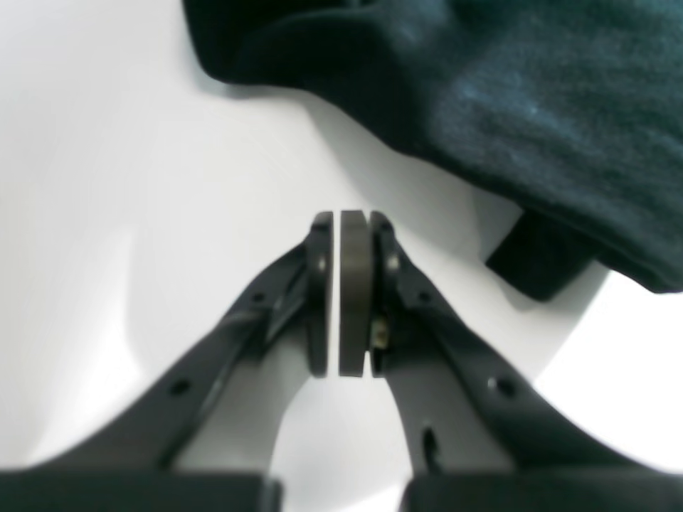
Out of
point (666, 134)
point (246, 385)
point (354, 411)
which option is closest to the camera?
point (246, 385)

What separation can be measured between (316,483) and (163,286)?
0.115 m

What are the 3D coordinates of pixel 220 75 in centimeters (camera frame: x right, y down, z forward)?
(-5.2, -7.8, 16.8)

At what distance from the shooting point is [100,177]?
0.182m

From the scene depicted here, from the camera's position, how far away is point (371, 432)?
17.2 centimetres

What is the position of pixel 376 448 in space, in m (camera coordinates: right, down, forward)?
(0.016, 0.086, 0.172)

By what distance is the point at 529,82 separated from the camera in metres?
0.132

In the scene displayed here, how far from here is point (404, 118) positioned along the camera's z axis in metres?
0.144

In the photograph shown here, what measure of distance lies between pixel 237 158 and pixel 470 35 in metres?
0.105

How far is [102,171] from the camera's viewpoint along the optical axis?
182mm

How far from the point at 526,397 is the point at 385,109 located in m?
0.121

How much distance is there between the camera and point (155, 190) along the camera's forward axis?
17.9cm

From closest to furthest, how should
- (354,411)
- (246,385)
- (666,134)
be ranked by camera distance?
(246,385), (666,134), (354,411)

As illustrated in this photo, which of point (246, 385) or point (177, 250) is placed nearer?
point (246, 385)

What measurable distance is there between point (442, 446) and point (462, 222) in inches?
4.28

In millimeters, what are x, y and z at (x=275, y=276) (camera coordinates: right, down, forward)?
(-16, 5, 92)

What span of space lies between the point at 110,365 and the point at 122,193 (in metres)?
0.083

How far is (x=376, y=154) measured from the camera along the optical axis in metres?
0.165

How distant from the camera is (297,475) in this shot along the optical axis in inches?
6.98

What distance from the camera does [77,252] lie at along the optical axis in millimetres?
186

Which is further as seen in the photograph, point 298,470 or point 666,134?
point 298,470

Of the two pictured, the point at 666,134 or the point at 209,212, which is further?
the point at 209,212

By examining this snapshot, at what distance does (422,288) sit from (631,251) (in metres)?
0.086
